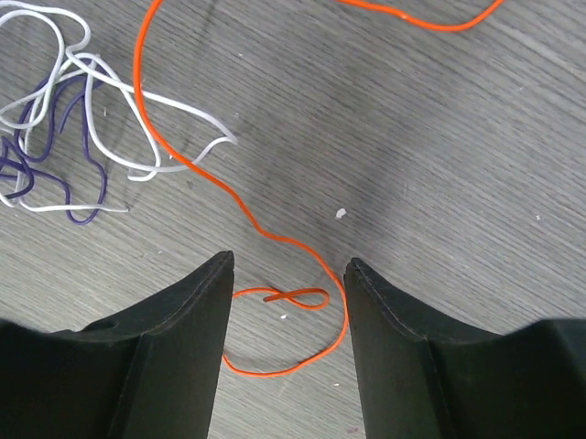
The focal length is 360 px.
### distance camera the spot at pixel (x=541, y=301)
Approximately 15.9 centimetres.

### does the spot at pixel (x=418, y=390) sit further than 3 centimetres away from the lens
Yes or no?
yes

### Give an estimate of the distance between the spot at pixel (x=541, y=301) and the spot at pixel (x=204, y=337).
Just about 14.8 centimetres.

